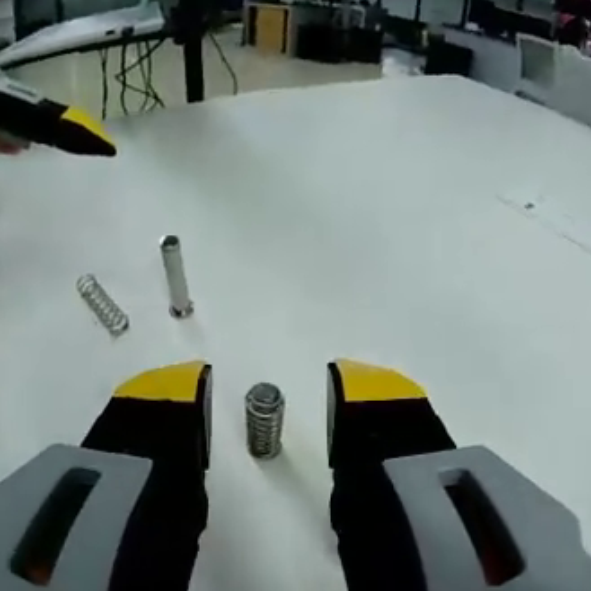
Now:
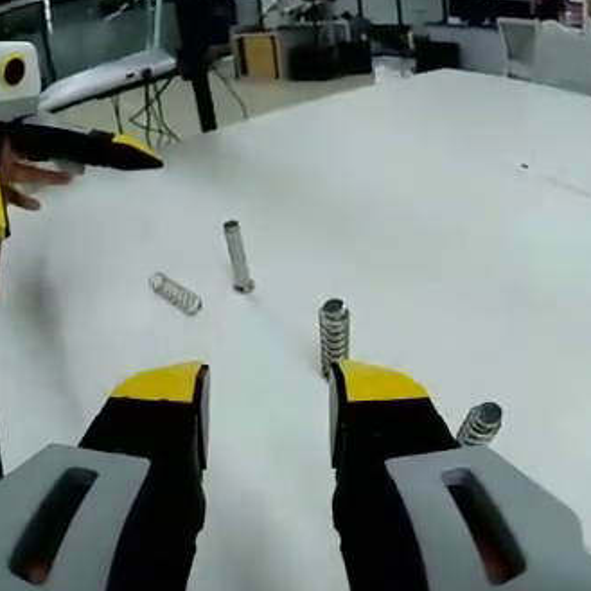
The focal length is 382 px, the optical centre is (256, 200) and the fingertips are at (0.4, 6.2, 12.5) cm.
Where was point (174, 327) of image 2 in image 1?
[98, 345]
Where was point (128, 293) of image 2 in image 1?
[57, 294]
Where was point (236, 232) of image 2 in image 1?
[175, 251]
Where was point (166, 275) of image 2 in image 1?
[97, 280]
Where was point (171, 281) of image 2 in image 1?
[101, 289]
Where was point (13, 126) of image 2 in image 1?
out of view
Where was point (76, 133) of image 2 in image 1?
[24, 102]
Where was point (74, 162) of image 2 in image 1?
[19, 136]
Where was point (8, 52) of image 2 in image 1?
out of view
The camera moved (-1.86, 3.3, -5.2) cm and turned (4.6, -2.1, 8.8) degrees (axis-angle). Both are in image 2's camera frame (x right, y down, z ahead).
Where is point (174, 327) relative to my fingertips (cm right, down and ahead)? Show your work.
Same point in image 1: (98, 345)
Lens distortion: too large to triangulate
Estimated depth ~ 26.1 cm
Right of the camera ~ -6.0 cm
Down from the camera ~ 9.2 cm
From the fingertips = (right, down, depth) - fingertips = (-6.0, 9.2, 26.1) - (0.4, 6.2, 12.5) = (-6.4, 3.0, 13.6) cm
Is that point where the fingertips would close? no
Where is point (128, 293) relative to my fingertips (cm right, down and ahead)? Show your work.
Same point in image 1: (57, 294)
Lens distortion: too large to triangulate
Estimated depth ~ 30.2 cm
Right of the camera ~ -10.8 cm
Down from the camera ~ 7.9 cm
From the fingertips = (right, down, depth) - fingertips = (-10.8, 7.9, 30.2) - (0.4, 6.2, 12.5) = (-11.2, 1.7, 17.7) cm
Is that point where the fingertips would close? no
